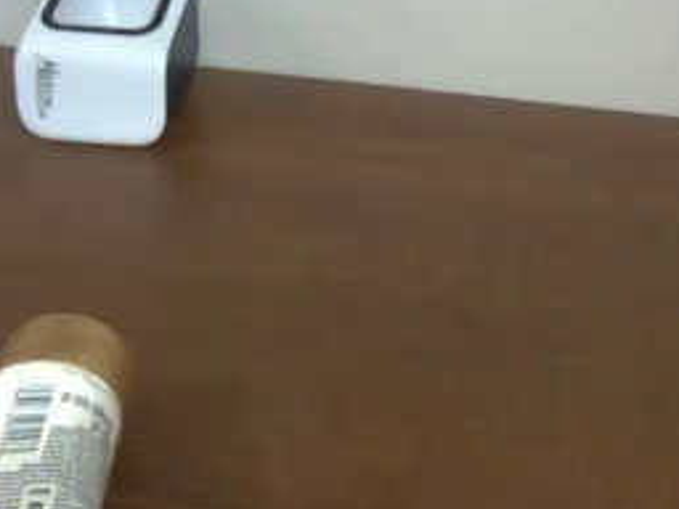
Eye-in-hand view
**Question:** Report the depth value at the surface at [250, 120].
**Answer:** 57.6 cm

**Question:** Estimate the distance from the camera to the surface at [592, 216].
**Answer:** 48.6 cm

**Question:** How far away from the viewer does the surface at [59, 125] sit?
**Answer:** 53.3 cm

